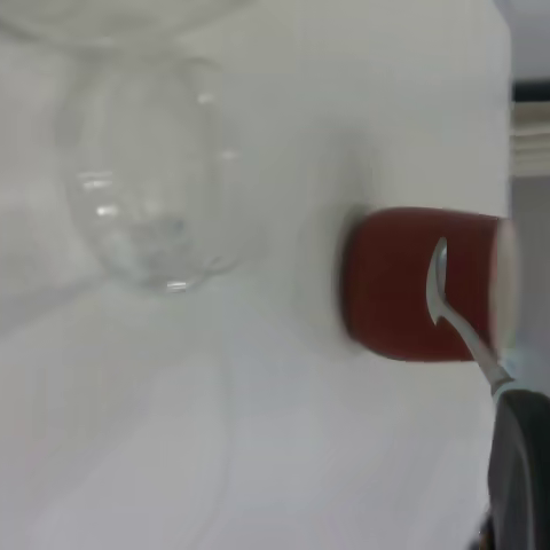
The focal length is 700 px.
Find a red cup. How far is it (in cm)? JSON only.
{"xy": [391, 245], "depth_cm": 38.4}
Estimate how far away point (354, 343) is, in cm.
42.7
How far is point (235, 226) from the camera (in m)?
0.304
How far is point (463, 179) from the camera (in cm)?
66.2
